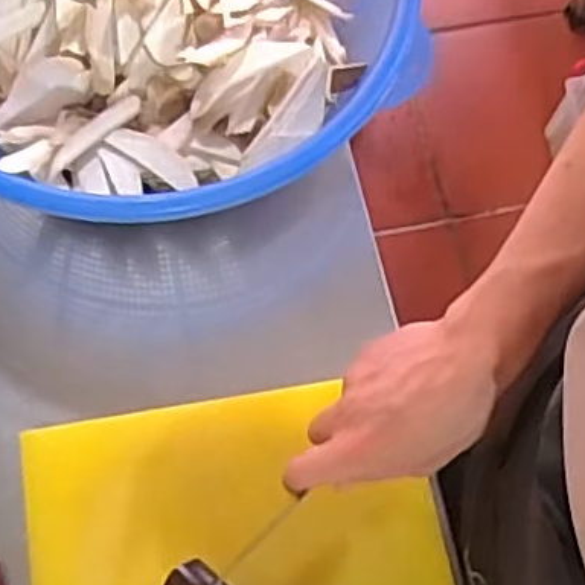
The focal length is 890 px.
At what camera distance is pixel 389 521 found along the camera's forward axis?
670mm

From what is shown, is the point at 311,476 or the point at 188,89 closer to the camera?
the point at 311,476

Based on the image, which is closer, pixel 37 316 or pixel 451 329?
pixel 451 329

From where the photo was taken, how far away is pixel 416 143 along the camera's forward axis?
170.6cm

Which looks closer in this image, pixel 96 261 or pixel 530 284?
pixel 530 284

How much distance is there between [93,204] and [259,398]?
0.197 m

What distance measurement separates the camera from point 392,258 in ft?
5.535

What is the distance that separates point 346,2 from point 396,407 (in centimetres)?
42.3

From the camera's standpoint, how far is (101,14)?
2.327 feet

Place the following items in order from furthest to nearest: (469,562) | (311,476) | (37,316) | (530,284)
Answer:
1. (37,316)
2. (469,562)
3. (311,476)
4. (530,284)

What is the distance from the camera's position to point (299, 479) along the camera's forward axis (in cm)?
55.8

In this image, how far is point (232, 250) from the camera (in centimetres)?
76.4

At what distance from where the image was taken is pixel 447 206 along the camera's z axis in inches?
67.49

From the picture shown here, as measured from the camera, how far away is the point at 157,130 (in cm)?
72.8

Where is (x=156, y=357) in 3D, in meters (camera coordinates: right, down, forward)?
(-0.112, 0.053, 0.722)

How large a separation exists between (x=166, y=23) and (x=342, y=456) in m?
0.382

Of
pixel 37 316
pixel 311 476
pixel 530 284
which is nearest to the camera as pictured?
pixel 530 284

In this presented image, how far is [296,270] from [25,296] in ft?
0.755

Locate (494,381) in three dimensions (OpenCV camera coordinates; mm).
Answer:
(117, 52, 521)

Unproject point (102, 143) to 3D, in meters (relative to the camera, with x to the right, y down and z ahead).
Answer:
(-0.155, -0.121, 0.719)

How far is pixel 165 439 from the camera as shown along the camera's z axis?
0.665 m

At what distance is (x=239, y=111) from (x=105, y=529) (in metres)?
0.340

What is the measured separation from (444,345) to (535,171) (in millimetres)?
1283
